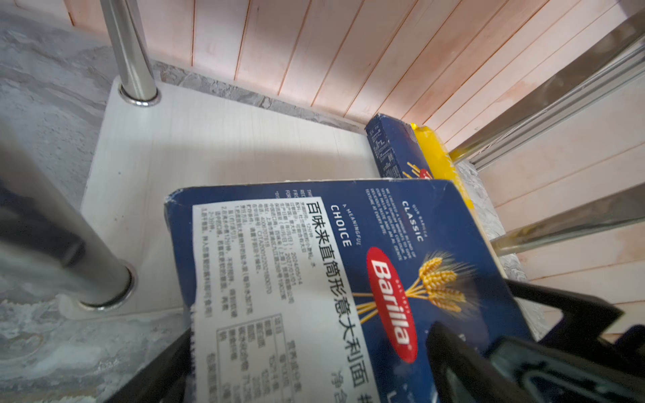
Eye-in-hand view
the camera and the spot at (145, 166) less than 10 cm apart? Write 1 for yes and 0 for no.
0
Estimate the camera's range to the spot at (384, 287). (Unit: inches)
roughly 4.3 in
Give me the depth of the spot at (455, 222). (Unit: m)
roughly 0.159 m
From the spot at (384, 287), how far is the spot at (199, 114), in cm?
roughly 21.9 cm
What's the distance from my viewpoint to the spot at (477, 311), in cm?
roughly 12.8 cm
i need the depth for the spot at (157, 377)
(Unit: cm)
roughly 6.4 cm
